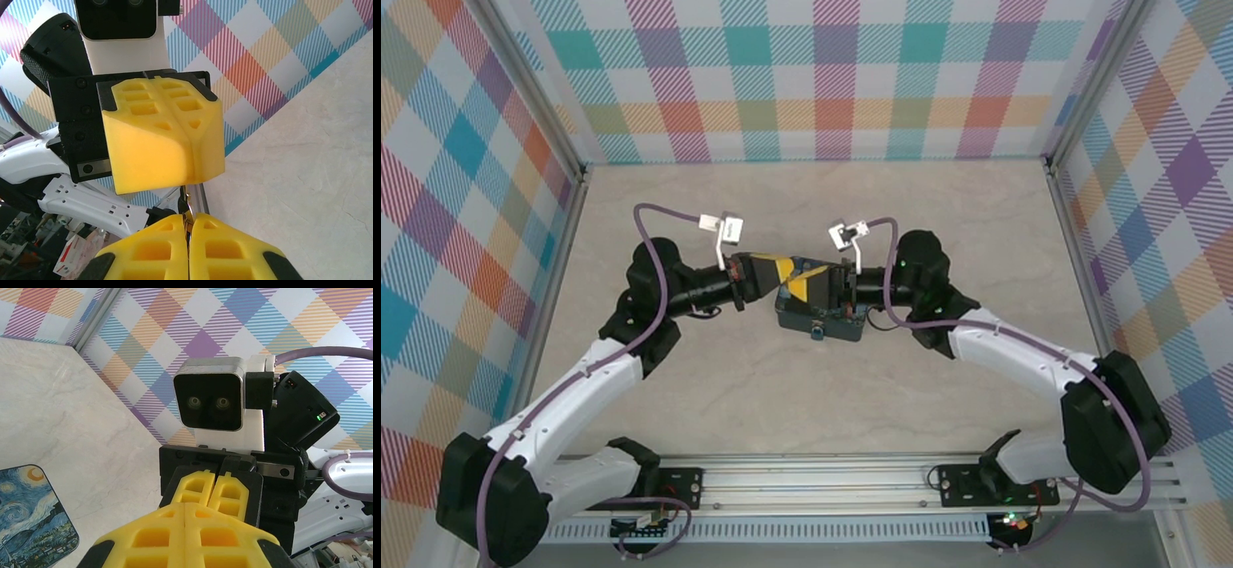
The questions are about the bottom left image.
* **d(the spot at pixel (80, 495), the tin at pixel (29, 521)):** 15.9 centimetres
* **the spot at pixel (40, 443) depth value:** 43.3 centimetres
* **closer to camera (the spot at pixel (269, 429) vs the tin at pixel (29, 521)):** the spot at pixel (269, 429)
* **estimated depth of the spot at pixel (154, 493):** 56.7 centimetres
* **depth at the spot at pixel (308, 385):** 19.5 centimetres
